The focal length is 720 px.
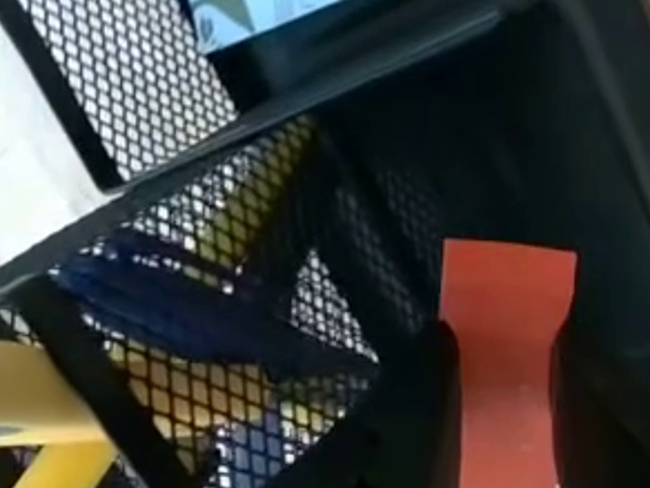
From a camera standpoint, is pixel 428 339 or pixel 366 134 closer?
pixel 428 339

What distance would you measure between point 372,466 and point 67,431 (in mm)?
51

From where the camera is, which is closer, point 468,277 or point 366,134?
point 468,277

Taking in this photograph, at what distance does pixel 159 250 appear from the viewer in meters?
0.118

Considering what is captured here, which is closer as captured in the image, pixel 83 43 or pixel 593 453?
pixel 593 453

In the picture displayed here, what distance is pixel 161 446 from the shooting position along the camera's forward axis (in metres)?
0.107

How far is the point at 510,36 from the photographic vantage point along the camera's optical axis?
138mm

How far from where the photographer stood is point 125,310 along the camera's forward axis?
108 mm

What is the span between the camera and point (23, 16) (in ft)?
0.501

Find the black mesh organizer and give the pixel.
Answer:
(92, 14)

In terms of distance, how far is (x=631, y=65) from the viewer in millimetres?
116

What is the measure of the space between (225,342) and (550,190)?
7.7 cm

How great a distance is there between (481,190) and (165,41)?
84 millimetres

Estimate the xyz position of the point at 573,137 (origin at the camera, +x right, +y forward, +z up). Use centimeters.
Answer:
(5.1, 14.3, 2.2)

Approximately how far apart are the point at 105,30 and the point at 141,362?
0.294 ft

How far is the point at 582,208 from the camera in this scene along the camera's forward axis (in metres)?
0.150

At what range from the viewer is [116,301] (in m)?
0.107

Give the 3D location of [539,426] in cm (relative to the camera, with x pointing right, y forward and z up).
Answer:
(3.0, 9.9, -2.6)
